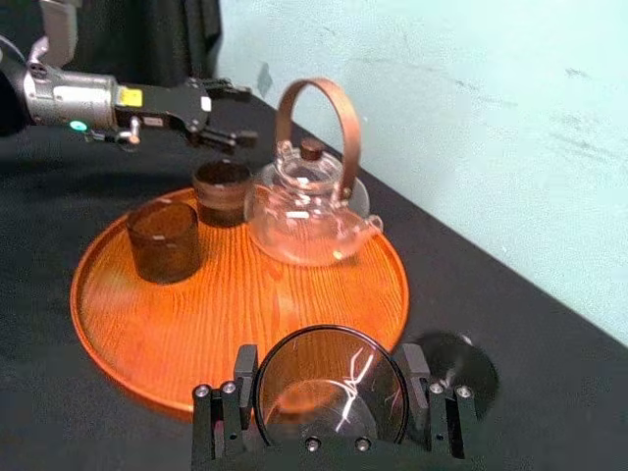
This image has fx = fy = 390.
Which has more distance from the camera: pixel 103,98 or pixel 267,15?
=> Pixel 267,15
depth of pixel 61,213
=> 46.8 cm
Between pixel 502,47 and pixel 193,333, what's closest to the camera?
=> Pixel 193,333
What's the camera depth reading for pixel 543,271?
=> 45.2 cm
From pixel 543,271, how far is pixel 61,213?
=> 58.3 cm
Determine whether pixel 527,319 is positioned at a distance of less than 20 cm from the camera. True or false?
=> False
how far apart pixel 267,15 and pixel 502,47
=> 55.9 cm
